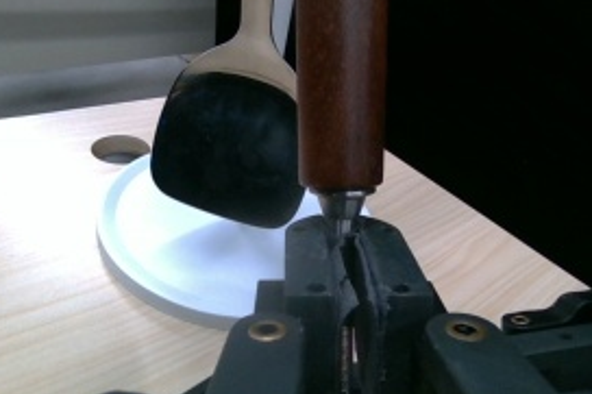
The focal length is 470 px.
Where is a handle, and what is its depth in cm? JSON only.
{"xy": [340, 75], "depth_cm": 9.6}
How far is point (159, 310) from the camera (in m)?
0.285
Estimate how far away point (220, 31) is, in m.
1.287
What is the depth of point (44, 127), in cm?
41.9
